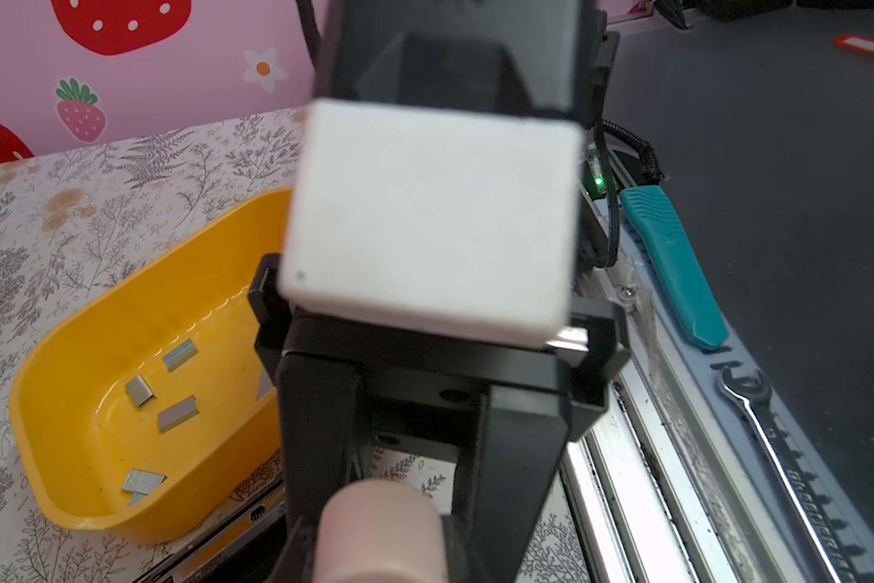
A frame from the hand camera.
1. How far are the tips of the gripper jaws from the yellow tray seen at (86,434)? Use centimeters.
Around 32.3 cm.
